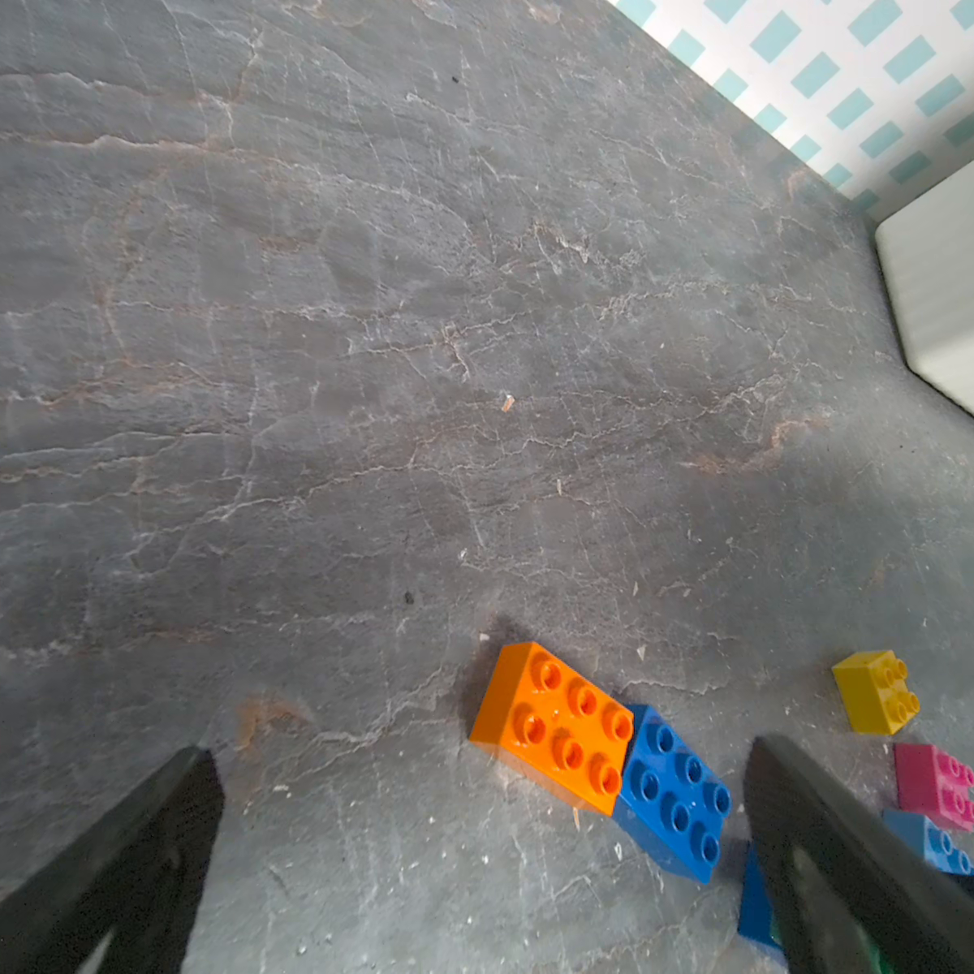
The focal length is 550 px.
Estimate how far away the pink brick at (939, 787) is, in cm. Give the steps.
Actual size ≈ 3.9 cm
Edge pixels: (898, 787), (971, 787)
Apparent size = 971 - 898 = 73 px
Depth = focal length · actual size / apparent size = 550 · 3.9 / 73 = 29.4 cm
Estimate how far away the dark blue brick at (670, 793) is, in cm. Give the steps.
Actual size ≈ 3.6 cm
Edge pixels: (628, 833), (704, 762)
Apparent size = √((704 - 628)² + (833 - 762)²) = 104 px
Depth = focal length · actual size / apparent size = 550 · 3.6 / 104 = 19.0 cm
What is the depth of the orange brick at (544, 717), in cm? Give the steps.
Actual size ≈ 5.2 cm
Edge pixels: (490, 684), (623, 767)
Apparent size = √((623 - 490)² + (767 - 684)²) = 157 px
Depth = focal length · actual size / apparent size = 550 · 5.2 / 157 = 18.2 cm
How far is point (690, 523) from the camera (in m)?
0.27
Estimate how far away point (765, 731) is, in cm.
25.2
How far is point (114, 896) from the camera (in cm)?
7.6
